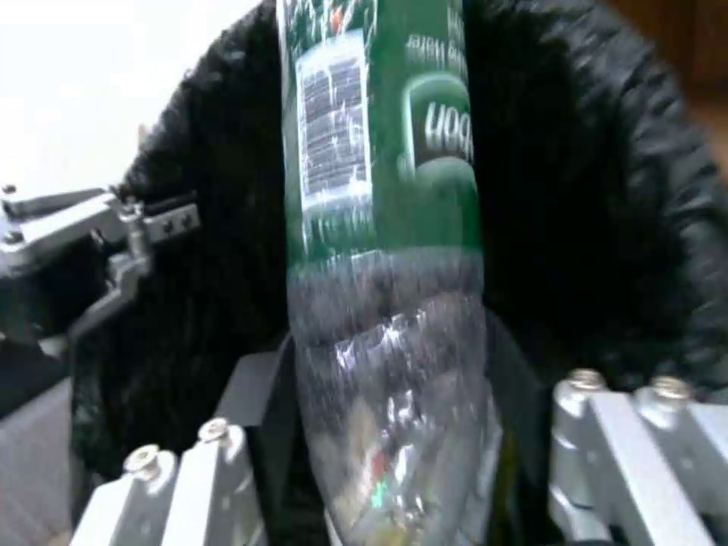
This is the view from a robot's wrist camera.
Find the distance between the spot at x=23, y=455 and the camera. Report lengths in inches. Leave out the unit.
19.5
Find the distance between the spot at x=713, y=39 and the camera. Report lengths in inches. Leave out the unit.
26.1
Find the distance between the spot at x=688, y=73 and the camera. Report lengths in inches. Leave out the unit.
28.1
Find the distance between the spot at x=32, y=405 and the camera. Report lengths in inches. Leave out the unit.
19.1
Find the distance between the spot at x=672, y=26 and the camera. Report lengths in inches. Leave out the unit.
26.8
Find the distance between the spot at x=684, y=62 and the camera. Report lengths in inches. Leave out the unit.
27.9
